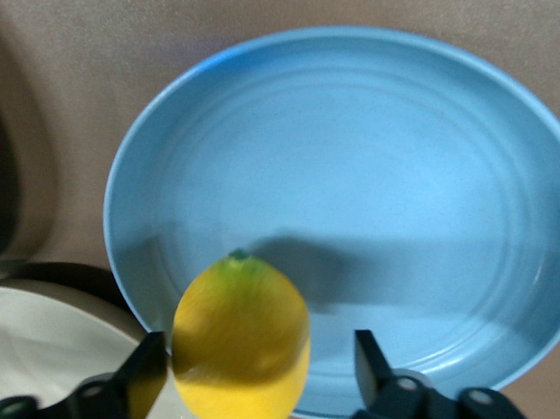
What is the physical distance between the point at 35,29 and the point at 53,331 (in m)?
0.183

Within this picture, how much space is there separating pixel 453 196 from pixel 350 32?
0.261 feet

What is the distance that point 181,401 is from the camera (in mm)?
240

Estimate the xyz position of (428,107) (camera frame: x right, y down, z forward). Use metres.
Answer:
(0.054, -0.037, 0.127)

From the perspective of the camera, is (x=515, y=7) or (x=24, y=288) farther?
(x=24, y=288)

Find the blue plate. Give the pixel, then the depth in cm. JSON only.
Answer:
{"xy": [355, 173], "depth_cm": 15.0}

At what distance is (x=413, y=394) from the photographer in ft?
0.332

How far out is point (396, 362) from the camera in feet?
0.623

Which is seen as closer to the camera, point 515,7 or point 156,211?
point 515,7

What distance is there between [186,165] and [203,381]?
0.090 metres

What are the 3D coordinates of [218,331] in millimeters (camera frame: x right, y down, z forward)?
(-24, 48, 136)

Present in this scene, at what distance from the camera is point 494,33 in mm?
124

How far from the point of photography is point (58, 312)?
8.53 inches

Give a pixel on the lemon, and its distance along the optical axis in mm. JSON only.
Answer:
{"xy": [242, 340], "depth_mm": 136}

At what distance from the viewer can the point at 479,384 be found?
0.544 feet

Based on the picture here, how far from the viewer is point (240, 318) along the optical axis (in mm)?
138

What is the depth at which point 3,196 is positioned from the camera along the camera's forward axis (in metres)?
0.204

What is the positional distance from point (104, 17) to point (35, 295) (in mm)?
151

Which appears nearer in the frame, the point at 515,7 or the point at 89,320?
the point at 515,7
